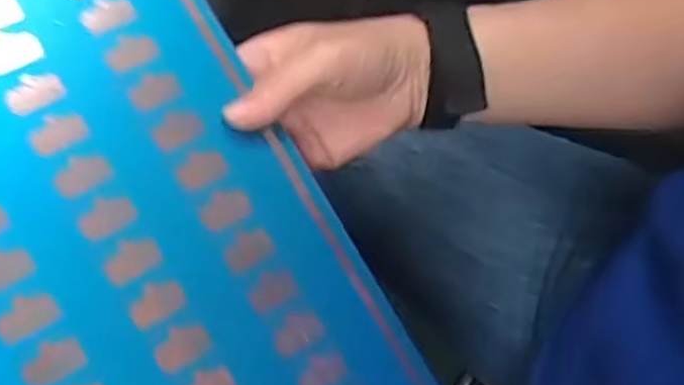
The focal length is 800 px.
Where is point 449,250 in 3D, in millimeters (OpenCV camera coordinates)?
(74, 41, 580)

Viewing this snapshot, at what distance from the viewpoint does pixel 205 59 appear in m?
0.383

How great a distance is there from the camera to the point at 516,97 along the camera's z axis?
1.445ft

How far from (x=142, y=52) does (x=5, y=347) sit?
148 millimetres

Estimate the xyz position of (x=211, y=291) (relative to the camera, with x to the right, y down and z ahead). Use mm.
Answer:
(-58, 44, 350)

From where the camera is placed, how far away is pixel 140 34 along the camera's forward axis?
1.212ft

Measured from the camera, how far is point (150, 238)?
0.344 meters

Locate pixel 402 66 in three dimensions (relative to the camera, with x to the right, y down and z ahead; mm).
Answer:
(30, -64, 409)

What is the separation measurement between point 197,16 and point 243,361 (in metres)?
0.170

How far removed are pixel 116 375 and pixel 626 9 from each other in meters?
0.311

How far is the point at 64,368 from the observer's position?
0.312 m

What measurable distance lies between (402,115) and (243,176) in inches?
3.80

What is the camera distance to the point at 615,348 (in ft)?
1.330

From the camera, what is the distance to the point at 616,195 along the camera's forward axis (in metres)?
0.597

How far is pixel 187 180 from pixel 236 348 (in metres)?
0.079

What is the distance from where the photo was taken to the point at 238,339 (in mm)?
349

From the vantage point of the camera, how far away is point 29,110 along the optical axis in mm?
337

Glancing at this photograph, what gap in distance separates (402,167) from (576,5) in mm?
185
